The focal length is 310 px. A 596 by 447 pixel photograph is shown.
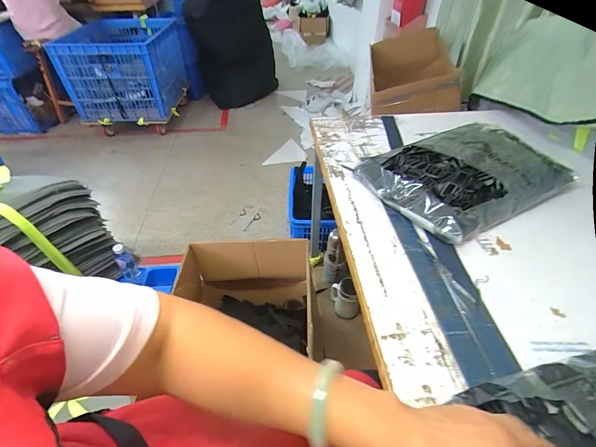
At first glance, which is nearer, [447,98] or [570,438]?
[570,438]

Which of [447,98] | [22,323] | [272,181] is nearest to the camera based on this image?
[22,323]

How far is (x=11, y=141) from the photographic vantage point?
213.7 centimetres

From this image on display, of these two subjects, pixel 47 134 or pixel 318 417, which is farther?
pixel 47 134

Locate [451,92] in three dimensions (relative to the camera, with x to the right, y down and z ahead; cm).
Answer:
(58.5, -49.9, 119.7)

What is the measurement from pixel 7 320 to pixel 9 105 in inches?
106.77

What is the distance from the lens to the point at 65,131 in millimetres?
2212

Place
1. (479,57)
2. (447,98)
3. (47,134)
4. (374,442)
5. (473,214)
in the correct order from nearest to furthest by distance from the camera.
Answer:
(374,442)
(473,214)
(447,98)
(479,57)
(47,134)

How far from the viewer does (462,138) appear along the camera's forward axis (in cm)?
70.1

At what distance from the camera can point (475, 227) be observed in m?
0.533

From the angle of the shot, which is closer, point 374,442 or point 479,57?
point 374,442

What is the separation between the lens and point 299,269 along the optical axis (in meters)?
0.940

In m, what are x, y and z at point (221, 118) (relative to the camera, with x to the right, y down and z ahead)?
(-0.603, -0.836, 2.498)

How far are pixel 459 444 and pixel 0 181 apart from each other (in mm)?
1207

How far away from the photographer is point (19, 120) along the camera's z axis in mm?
2148

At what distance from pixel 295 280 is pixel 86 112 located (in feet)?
6.494

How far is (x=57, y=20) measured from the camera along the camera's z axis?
2005mm

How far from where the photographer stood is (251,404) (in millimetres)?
265

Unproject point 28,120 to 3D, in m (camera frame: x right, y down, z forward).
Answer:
(-1.861, -0.714, 2.171)

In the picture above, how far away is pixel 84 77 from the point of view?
75.91 inches

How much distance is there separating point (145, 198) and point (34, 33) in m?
1.330

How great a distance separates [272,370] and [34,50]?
2734 mm

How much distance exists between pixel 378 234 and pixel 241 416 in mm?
375
